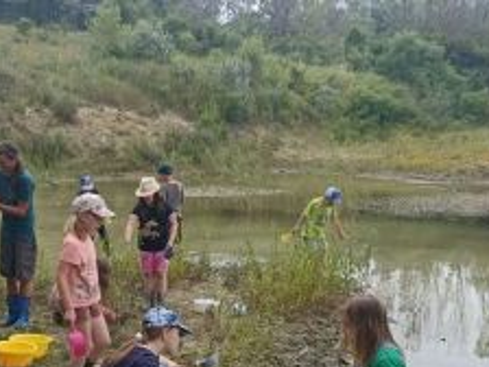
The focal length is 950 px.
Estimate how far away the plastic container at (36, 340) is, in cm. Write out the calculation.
Edges: (8, 339), (53, 339)
True size ≈ 38.1 cm
Apparent size = 53 - 8 = 45 px
Distance from the camera = focal length · true size / apparent size = 950 · 38.1 / 45 = 804.3 cm
